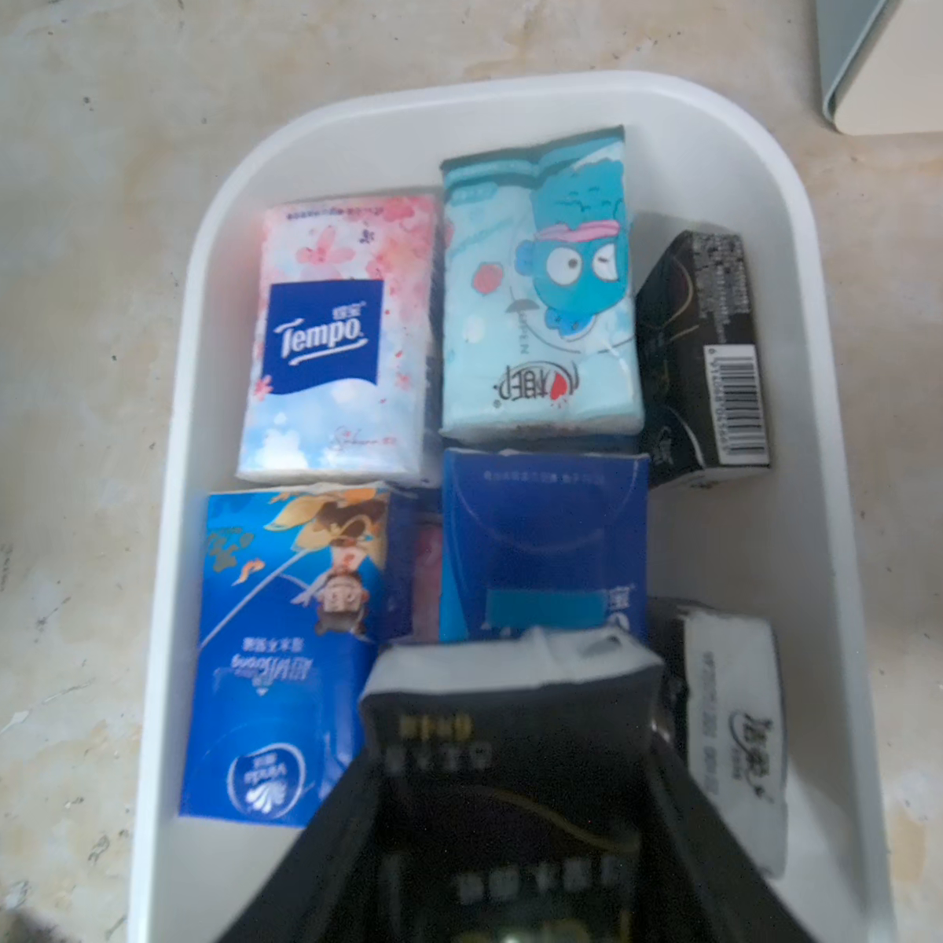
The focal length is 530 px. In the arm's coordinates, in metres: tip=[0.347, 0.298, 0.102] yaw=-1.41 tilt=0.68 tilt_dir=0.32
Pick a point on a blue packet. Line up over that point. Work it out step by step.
Blue packet: pixel (305, 552)
Where the gripper would land: (495, 763)
Error right in the image ~ -0.050 m
Error up in the image ~ 0.036 m
Image right, in the arm's axes = (cos(yaw), sin(yaw)) = (cos(-1.41), sin(-1.41)) = (0.160, -0.987)
Image up, in the arm's axes = (-sin(yaw), cos(yaw)) = (0.987, 0.160)
Move = error right * image right + error up * image up = -0.050 * (0.160, -0.987) + 0.036 * (0.987, 0.160) = (0.028, 0.055) m
Target = tip + move = (0.347, 0.298) + (0.028, 0.055) = (0.375, 0.353) m
Length of the move = sqrt(0.028**2 + 0.055**2) = 0.062 m
Already lined up (within 0.02 m)? 0.062 >= 0.02, so no
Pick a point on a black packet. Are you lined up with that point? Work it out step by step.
Black packet: pixel (698, 335)
Where the gripper would land: (495, 763)
Error right in the image ~ 0.049 m
Error up in the image ~ 0.091 m
Image right, in the arm's axes = (cos(yaw), sin(yaw)) = (cos(-1.41), sin(-1.41)) = (0.160, -0.987)
Image up, in the arm's axes = (-sin(yaw), cos(yaw)) = (0.987, 0.160)
Move = error right * image right + error up * image up = 0.049 * (0.160, -0.987) + 0.091 * (0.987, 0.160) = (0.098, -0.034) m
Target = tip + move = (0.347, 0.298) + (0.098, -0.034) = (0.445, 0.264) m
Length of the move = sqrt(0.098**2 + (-0.034)**2) = 0.104 m
Lined up (within 0.02 m)? 0.104 >= 0.02, so no
